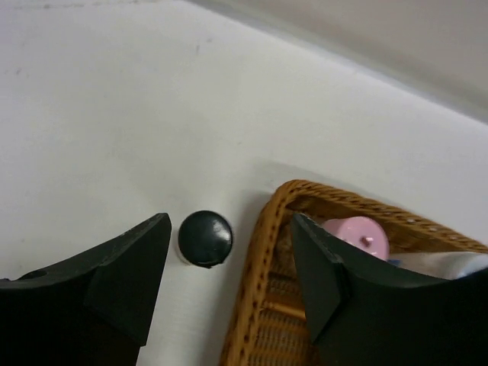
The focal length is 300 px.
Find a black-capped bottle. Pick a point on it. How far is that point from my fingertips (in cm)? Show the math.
Where the fingertips would meet: pixel (228, 220), depth ≈ 14.9 cm
Black-capped bottle: pixel (204, 239), depth ≈ 21.6 cm
Forward = object depth - fingertip depth = 21.6 - 14.9 = 6.7 cm
Right of the fingertips ≈ -2.0 cm
Down from the fingertips ≈ 2.1 cm
Total distance = sqrt(forward^2 + right^2 + down^2) = sqrt(6.7^2 + (-2.0)^2 + 2.1^2) = 7.3 cm
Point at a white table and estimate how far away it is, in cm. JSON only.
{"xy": [114, 114], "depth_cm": 32.7}
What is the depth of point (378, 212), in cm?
31.2
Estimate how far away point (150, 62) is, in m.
0.354
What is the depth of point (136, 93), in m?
0.340
